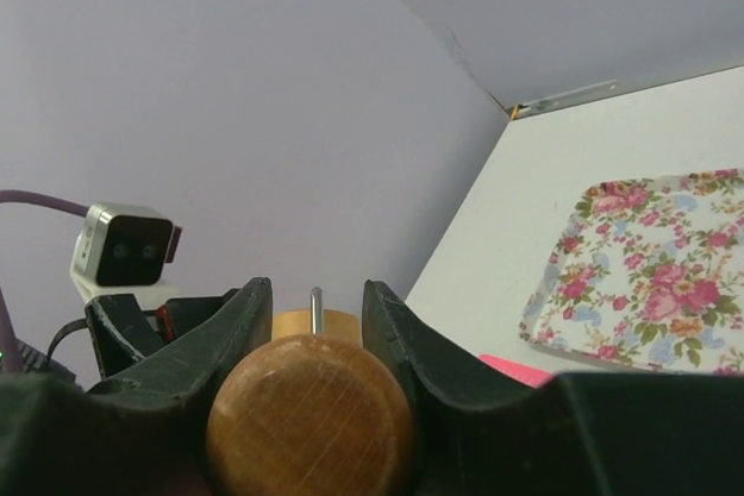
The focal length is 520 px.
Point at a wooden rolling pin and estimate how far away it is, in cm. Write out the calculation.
Pixel: (311, 429)
Endpoints: (216, 400), (406, 400)
Size in pixels = 406 - 216 = 190 px
True size ≈ 2.8 cm
Distance = focal length × true size / size in pixels = 520 × 2.8 / 190 = 7.7 cm
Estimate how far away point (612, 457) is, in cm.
3.2
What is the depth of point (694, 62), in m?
0.64
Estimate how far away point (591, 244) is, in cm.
57.2
